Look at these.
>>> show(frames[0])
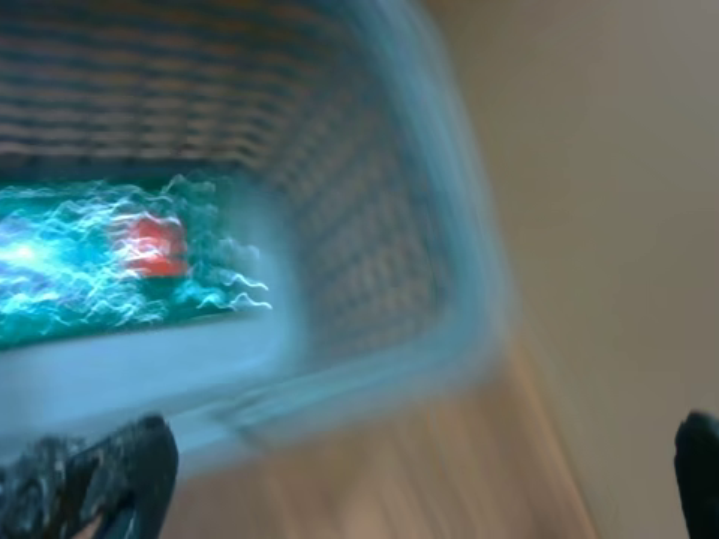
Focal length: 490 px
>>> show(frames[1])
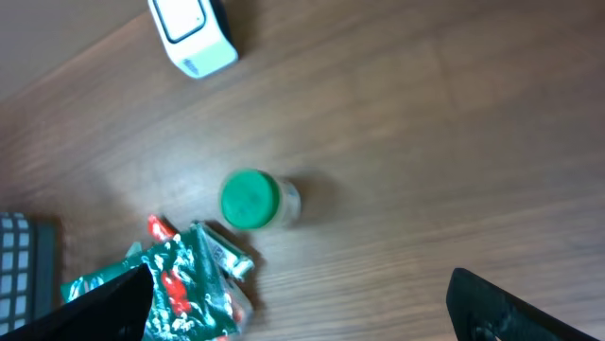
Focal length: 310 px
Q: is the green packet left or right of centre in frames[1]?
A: left
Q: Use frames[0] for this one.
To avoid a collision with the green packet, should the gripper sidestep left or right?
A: right
